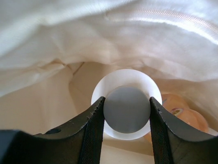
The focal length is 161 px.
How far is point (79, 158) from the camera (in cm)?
6.9
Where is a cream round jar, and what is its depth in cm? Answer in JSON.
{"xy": [126, 110], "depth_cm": 13.1}
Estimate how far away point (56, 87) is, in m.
0.254
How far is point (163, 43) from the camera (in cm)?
15.7
